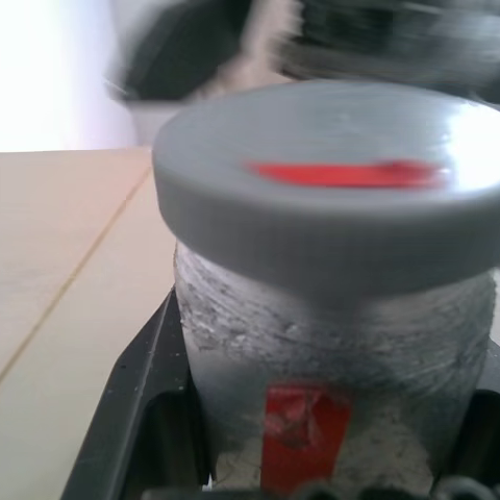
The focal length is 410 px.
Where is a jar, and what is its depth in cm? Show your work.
Location: (338, 345)
Endpoints: (175, 285), (494, 288)
Apparent span = √((494 − 175)² + (288 − 285)²) = 319 px
Physical span ≈ 4.6 cm
Depth = focal length × physical span ÷ apparent span = 410 × 4.6 ÷ 319 = 5.9 cm
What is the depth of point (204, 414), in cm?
6.2
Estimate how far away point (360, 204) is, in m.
0.050
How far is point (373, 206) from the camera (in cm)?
4.9
